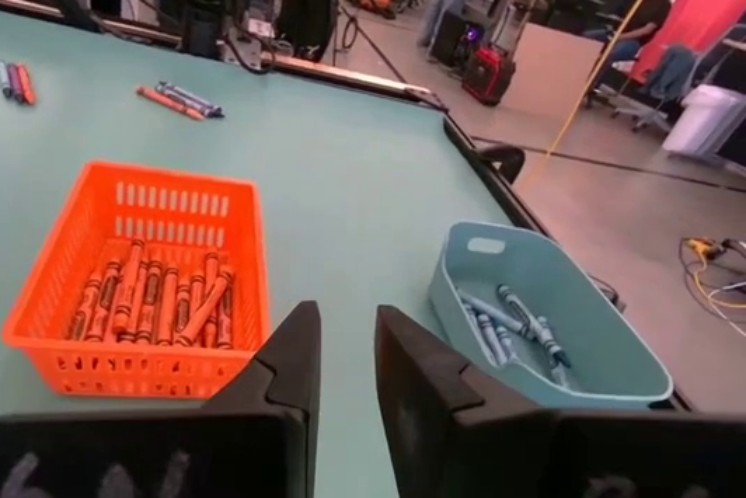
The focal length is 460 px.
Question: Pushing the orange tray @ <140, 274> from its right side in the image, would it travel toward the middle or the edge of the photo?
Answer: The edge

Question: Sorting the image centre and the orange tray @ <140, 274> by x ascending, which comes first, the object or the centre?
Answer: The object

